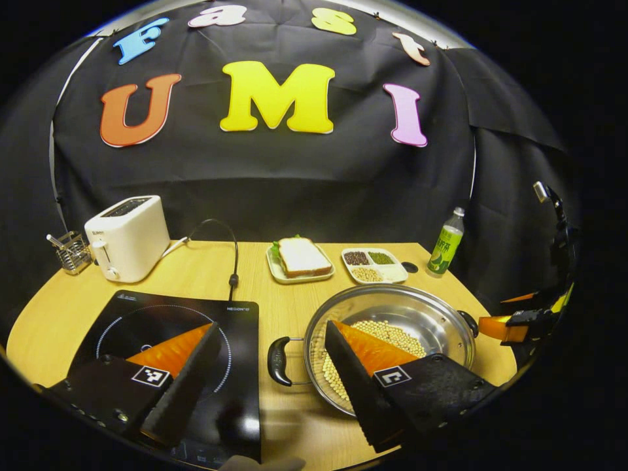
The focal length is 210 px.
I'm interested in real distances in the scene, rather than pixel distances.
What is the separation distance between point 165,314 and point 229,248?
310mm

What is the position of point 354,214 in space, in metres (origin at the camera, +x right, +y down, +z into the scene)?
(0.136, -0.080, 0.688)

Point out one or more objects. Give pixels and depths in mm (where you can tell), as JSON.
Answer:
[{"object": "small wire rack", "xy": [72, 250]}, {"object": "induction cooktop", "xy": [244, 340], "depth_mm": 224}, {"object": "wooden tabletop", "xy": [280, 294], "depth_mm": 383}]

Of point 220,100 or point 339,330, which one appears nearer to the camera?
point 339,330

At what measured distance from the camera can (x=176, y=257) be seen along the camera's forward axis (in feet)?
1.44

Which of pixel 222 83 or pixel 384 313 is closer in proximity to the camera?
pixel 384 313

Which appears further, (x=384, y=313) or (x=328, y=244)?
(x=328, y=244)

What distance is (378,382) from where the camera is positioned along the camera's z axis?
6.7cm

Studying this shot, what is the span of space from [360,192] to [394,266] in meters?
0.30

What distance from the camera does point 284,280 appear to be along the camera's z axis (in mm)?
404

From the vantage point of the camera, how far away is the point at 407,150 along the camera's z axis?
0.62m

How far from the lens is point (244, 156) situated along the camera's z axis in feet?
1.75

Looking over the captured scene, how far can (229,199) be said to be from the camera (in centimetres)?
56.5

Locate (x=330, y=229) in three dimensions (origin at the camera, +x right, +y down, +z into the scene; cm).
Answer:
(5.4, -2.3, 69.1)

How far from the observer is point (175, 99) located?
15.40 inches

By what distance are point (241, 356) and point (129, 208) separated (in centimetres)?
41.4

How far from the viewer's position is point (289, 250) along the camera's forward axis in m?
0.47

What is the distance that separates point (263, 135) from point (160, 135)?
12.54 inches
